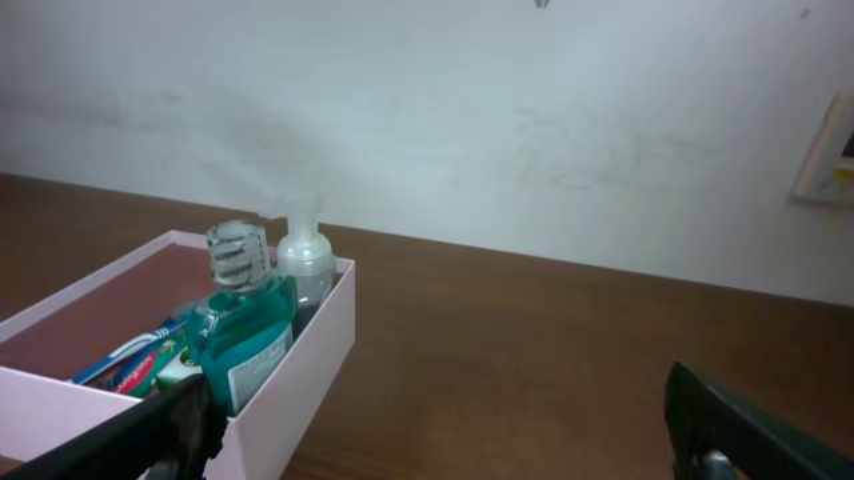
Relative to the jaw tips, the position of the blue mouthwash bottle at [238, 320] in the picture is higher.
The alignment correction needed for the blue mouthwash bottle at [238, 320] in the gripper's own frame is 11.0 cm to the left and 7.8 cm down.
